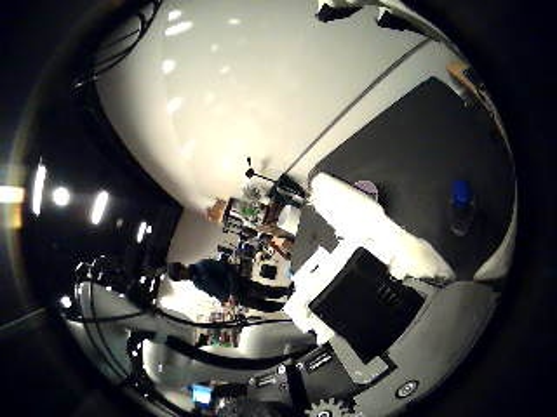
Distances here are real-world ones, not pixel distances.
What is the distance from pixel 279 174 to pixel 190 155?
1.22 m

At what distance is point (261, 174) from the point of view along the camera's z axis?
153.6cm

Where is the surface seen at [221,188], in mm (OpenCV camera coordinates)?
(-953, -312, 2246)

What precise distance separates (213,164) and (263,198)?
2.790 feet

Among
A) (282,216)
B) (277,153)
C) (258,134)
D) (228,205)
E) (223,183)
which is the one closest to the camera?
(258,134)

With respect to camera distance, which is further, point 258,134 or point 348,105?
point 258,134

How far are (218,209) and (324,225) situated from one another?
7.750 feet

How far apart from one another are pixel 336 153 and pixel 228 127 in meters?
0.89

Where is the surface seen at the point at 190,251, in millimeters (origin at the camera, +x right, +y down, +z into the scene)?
(-3861, 2036, 5225)

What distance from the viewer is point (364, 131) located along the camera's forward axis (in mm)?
622

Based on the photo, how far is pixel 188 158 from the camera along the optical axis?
1606 mm

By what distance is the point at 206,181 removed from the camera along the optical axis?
7.042 feet

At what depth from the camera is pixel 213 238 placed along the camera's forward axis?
5665 millimetres

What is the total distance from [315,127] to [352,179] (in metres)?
0.46

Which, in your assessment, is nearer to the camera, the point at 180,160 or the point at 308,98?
the point at 308,98

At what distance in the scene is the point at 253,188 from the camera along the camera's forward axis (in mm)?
1728

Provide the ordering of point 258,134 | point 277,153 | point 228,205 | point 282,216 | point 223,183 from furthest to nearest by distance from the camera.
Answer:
point 228,205 > point 223,183 > point 282,216 > point 277,153 > point 258,134

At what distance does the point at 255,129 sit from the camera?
962 mm

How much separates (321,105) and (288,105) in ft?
0.67

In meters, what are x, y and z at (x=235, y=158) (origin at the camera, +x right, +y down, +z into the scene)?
(-0.438, -0.516, 1.378)

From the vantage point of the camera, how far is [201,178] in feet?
6.85

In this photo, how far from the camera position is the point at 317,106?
66.2 centimetres

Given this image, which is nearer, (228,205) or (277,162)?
(277,162)
